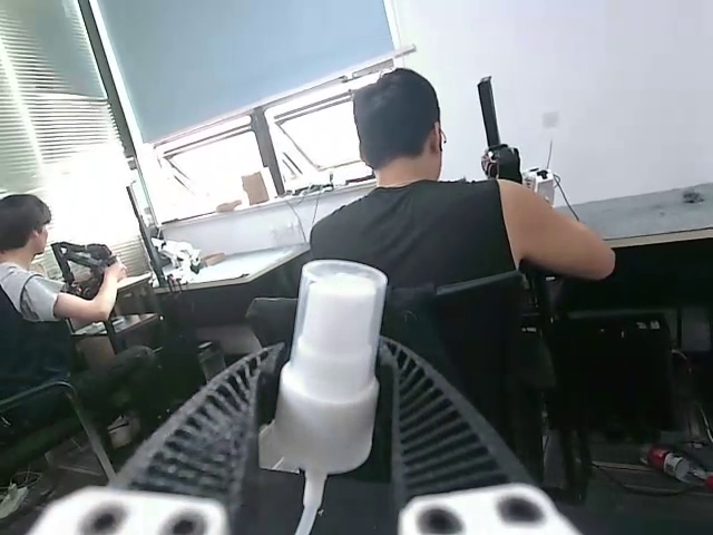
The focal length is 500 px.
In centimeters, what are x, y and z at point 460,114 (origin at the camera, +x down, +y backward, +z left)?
(-59.0, -202.9, -44.6)

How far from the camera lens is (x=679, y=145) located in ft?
5.561

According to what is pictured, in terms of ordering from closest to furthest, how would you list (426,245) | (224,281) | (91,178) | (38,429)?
(426,245) < (38,429) < (224,281) < (91,178)

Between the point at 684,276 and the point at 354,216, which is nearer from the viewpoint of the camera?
the point at 354,216

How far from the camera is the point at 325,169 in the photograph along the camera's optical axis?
8.217 ft

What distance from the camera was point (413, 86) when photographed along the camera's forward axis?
823 mm

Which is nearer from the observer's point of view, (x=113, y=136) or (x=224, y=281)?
(x=224, y=281)

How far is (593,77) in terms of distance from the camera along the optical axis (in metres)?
1.761

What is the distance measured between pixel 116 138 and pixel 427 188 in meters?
2.772

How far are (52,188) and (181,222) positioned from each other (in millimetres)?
670

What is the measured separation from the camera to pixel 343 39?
2.249m

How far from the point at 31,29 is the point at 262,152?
1.432m

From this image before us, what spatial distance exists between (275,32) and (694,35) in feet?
5.591

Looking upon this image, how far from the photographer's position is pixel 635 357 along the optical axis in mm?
1402

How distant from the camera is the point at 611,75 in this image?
173.4 cm

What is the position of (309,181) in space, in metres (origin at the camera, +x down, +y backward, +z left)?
(-0.407, -2.564, 0.206)

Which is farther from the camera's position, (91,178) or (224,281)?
(91,178)

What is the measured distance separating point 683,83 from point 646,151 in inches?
9.21

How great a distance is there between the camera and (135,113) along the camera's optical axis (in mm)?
3026

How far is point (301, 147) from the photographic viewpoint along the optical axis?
2.544 meters

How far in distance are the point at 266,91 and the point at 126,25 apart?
1039 mm

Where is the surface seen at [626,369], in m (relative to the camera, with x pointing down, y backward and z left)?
(0.303, -1.417, -0.774)

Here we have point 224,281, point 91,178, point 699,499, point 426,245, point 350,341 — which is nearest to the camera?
point 350,341
